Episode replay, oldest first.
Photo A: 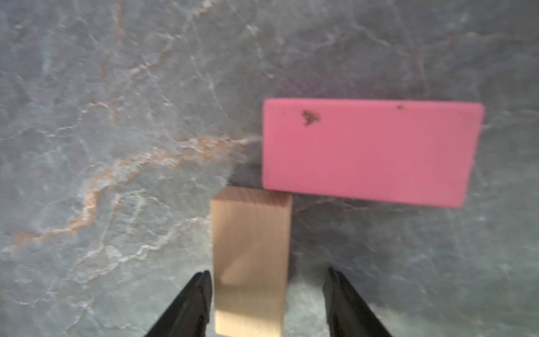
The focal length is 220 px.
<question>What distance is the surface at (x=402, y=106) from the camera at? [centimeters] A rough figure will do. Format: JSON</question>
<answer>{"answer_cm": 6}</answer>
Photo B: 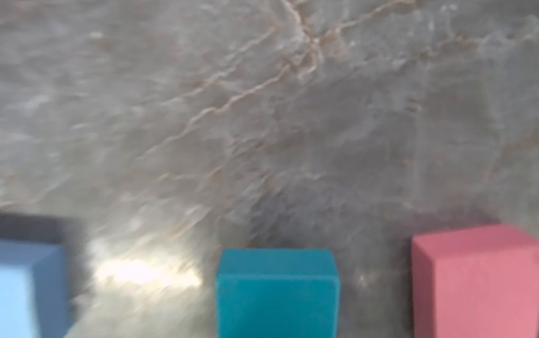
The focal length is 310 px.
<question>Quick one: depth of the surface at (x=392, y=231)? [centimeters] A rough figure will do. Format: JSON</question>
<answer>{"answer_cm": 9}</answer>
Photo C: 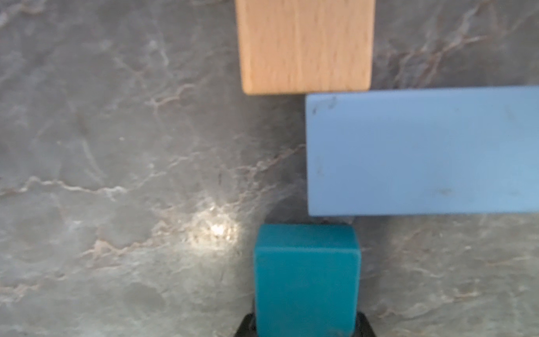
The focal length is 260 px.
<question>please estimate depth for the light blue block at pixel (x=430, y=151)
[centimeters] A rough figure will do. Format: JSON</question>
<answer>{"answer_cm": 6}</answer>
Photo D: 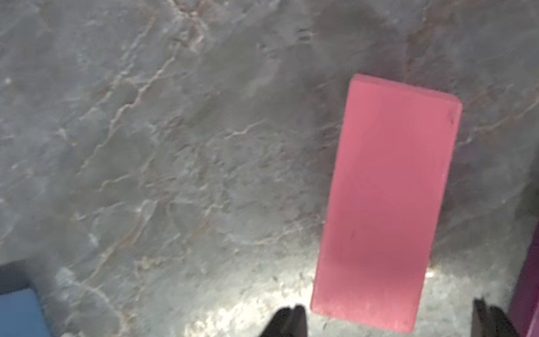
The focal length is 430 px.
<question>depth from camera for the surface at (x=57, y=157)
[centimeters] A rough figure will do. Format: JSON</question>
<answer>{"answer_cm": 15}</answer>
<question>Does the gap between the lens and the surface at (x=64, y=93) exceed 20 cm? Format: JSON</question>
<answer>{"answer": false}</answer>
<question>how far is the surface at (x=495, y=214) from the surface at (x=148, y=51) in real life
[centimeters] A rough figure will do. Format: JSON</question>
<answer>{"answer_cm": 11}</answer>
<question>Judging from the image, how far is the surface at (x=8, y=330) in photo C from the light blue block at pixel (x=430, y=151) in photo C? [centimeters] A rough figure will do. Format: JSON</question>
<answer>{"answer_cm": 16}</answer>
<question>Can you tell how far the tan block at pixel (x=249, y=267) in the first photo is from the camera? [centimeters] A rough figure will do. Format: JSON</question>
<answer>{"answer_cm": 8}</answer>
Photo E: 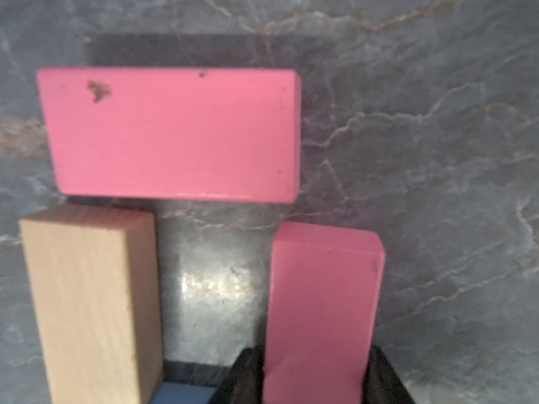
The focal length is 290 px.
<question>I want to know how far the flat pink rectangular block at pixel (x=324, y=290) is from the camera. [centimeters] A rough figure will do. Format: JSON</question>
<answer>{"answer_cm": 7}</answer>
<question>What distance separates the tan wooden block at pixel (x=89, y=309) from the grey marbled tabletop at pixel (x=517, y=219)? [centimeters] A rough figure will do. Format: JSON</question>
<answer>{"answer_cm": 12}</answer>
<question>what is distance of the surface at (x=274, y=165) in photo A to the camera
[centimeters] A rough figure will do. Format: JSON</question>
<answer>{"answer_cm": 7}</answer>
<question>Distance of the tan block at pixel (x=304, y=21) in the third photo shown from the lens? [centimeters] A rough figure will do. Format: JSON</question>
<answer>{"answer_cm": 6}</answer>
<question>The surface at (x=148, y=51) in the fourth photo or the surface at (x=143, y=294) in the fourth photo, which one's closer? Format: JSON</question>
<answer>{"answer": "surface at (x=148, y=51) in the fourth photo"}</answer>
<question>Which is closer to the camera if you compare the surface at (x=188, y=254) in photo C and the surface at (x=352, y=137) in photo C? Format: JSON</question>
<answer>{"answer": "surface at (x=352, y=137) in photo C"}</answer>
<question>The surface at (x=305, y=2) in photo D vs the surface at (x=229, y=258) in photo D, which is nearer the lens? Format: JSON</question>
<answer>{"answer": "surface at (x=305, y=2) in photo D"}</answer>
